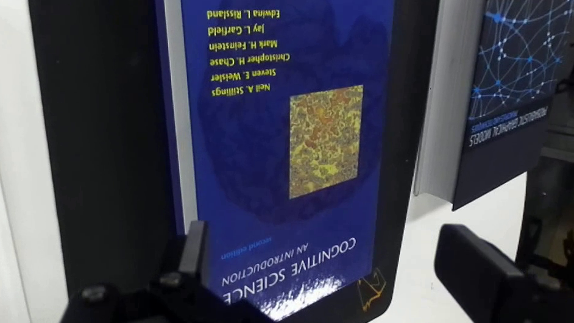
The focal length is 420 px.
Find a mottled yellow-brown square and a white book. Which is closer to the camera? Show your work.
Mottled yellow-brown square: at (325, 111), depth ≈ 29.9 cm
White book: at (439, 119), depth ≈ 44.1 cm
Depths: 29.9 < 44.1
Closer to the camera: mottled yellow-brown square
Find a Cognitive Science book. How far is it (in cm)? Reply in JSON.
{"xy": [276, 32], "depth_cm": 25.6}
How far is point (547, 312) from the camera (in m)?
0.097
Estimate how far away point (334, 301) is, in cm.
43.1
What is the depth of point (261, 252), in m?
0.300
